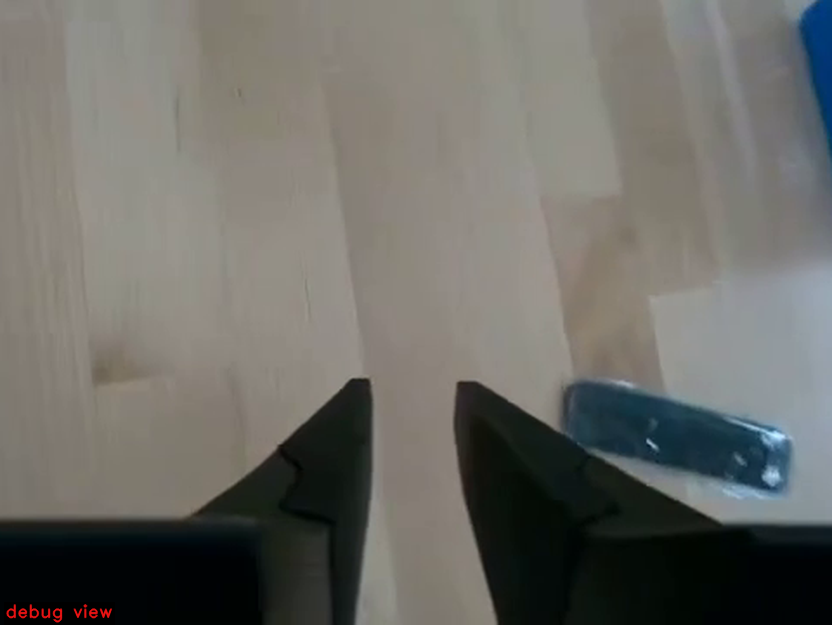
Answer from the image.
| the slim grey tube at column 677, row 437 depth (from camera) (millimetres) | 249 |
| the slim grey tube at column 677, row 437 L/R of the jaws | right |
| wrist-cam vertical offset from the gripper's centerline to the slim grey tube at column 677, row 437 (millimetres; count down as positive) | 84 |
